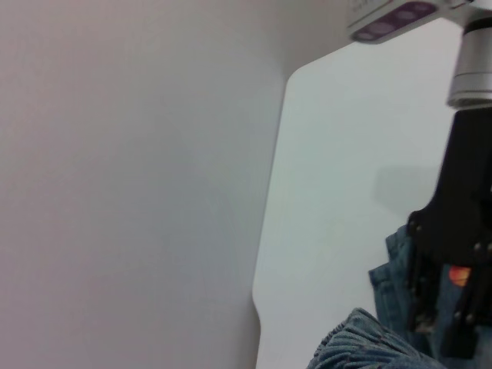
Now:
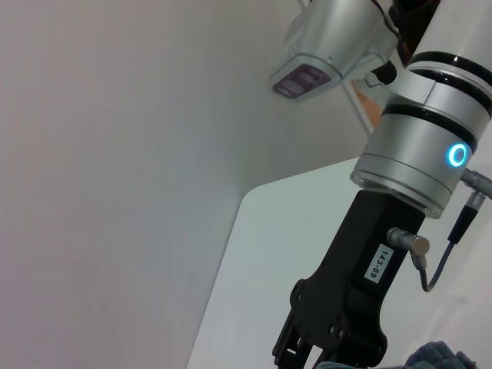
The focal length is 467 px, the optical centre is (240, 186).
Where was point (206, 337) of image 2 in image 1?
[272, 206]
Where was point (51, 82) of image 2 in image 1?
out of view
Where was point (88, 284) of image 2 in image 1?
[173, 165]
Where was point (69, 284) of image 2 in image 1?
[159, 166]
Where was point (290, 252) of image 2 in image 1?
[341, 123]
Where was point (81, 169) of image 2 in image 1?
[148, 64]
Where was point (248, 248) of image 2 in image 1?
[298, 127]
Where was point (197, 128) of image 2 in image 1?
[237, 15]
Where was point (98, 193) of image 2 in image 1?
[166, 85]
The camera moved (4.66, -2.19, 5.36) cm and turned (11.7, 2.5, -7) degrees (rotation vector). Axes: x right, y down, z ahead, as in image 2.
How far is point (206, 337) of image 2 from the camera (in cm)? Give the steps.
Same point in image 1: (272, 206)
Lens distortion: small
Without the rotation = (272, 206) rotated by (-11.7, -2.5, 7) degrees = (244, 306)
Disparity in x = 244 - 206 = 38 px
Pixels from centre = 244 - 240 = 4 px
Depth = (focal length * move right - pixels from centre * move ahead) / disparity = (467 * 4.66 - 4 * 5.36) / 38 = (2176.22 - 21.44) / 38 = 2154.78 / 38 = 56.7 cm
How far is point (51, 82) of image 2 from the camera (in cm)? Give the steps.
Same point in image 1: out of view, so can't triangulate
Estimated depth ~ 45.5 cm
